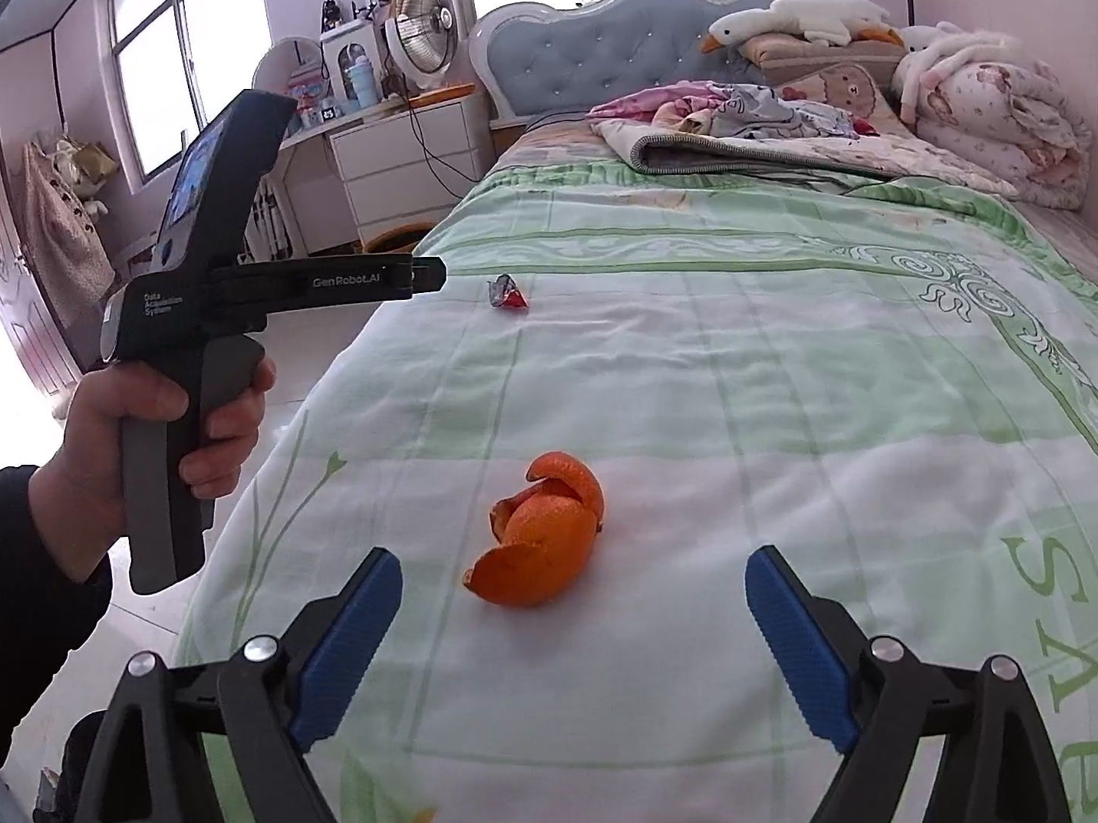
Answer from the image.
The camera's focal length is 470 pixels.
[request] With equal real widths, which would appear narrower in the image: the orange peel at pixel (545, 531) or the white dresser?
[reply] The white dresser.
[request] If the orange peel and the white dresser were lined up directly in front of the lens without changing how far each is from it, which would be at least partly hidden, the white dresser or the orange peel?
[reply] The white dresser.
